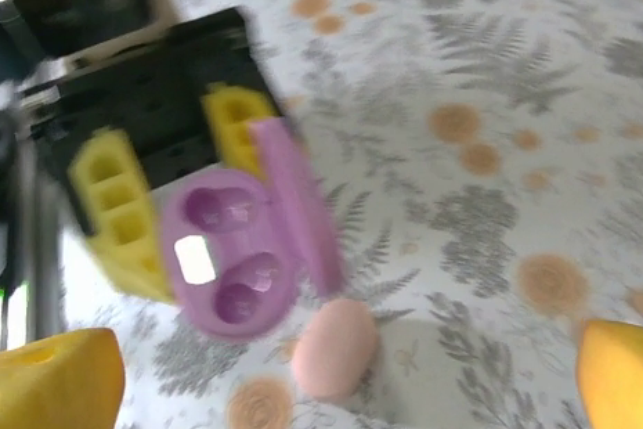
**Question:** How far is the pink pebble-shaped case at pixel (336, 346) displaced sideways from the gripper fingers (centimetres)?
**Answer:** 0.4 cm left

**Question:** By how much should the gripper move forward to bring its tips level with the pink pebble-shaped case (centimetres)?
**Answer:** 16.1 cm

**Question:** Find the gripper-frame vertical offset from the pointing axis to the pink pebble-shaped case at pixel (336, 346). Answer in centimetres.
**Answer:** 16.2 cm down

